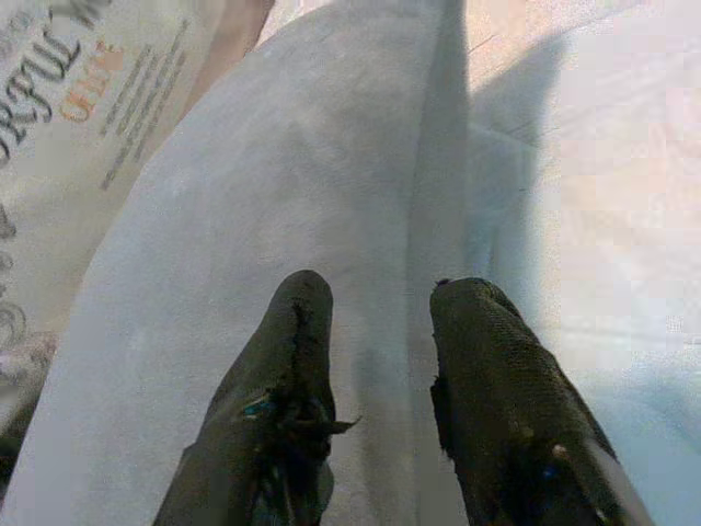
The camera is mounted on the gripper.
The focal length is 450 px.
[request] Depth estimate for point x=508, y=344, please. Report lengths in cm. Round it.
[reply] 7 centimetres.
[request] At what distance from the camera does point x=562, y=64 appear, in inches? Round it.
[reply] 11 inches.
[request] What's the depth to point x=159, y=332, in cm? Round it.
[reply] 16 centimetres.
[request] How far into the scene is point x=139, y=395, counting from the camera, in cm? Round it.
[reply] 15 centimetres.
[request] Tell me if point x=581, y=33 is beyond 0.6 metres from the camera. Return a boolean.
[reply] False
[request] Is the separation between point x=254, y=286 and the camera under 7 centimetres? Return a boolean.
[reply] False
